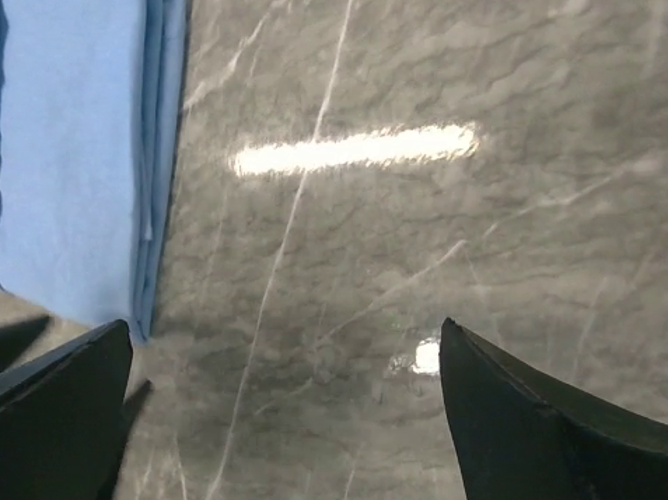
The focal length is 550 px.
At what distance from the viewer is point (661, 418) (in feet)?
0.702

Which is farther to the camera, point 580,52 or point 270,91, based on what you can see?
point 270,91

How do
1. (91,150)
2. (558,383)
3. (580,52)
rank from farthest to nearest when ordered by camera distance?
1. (91,150)
2. (580,52)
3. (558,383)

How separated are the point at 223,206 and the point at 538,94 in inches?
6.41

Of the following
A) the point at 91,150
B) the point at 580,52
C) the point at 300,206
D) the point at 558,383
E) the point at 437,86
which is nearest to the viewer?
the point at 558,383

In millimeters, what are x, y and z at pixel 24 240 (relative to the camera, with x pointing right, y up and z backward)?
(-195, 6, -334)

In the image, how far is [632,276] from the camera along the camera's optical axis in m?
0.214

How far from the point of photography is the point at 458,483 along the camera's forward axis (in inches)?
9.94

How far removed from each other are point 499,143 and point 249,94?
127 millimetres

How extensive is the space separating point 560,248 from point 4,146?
0.323 m

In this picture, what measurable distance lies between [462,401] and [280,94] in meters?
0.193

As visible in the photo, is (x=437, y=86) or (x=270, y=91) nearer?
(x=437, y=86)

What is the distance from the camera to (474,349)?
0.395 feet

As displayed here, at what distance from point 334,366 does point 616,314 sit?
0.128 meters

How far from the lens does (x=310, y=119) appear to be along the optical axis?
0.878ft

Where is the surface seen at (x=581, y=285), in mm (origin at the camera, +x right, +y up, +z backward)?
(97, -14, -222)

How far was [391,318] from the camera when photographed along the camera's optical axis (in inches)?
10.20

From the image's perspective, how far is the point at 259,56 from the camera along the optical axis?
27.7 centimetres

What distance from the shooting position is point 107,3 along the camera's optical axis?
0.934 feet

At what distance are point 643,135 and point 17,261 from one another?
0.348 meters

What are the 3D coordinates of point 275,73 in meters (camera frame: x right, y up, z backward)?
(-0.029, 0.087, -0.274)

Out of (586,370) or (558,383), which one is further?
(586,370)

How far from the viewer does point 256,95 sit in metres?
0.280
